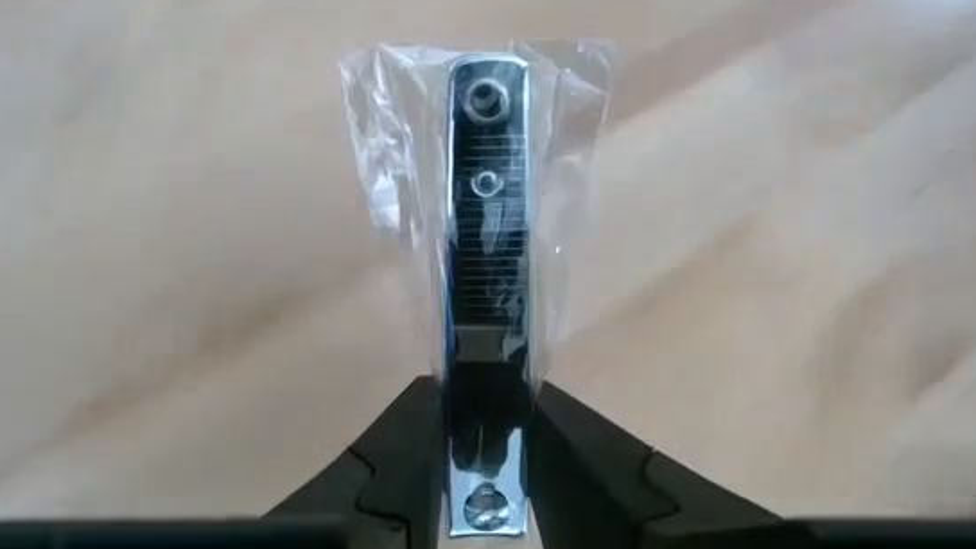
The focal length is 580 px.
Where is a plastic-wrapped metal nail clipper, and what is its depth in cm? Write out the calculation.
Position in the image: (476, 122)
Endpoints: (476, 55), (492, 533)
Apparent size = √((492 - 476)² + (533 - 55)²) = 478 px
Real size ≈ 7.6 cm
Depth = focal length × real size / apparent size = 580 × 7.6 / 478 = 9.2 cm
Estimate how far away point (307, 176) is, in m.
0.148
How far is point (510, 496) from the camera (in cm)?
9.6
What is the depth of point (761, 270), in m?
0.188
